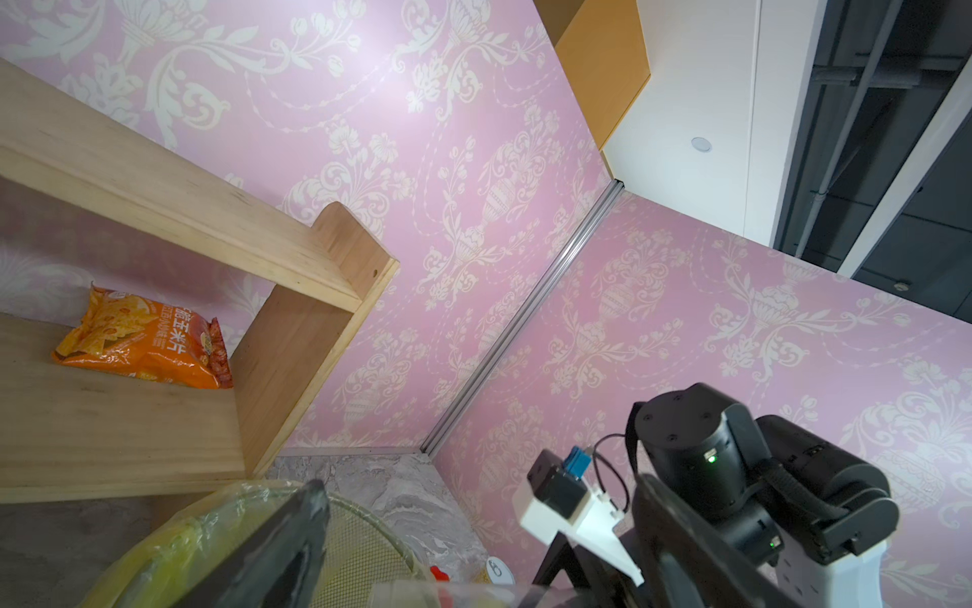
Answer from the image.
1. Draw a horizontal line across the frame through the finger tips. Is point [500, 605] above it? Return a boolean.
False
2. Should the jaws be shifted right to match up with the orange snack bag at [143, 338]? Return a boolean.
False
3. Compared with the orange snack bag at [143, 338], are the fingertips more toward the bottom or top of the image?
Bottom
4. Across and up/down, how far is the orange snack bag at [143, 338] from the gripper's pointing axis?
35.7 centimeters left, then 10.9 centimeters down
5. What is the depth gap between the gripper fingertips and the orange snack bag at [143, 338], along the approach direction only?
24.0 centimeters
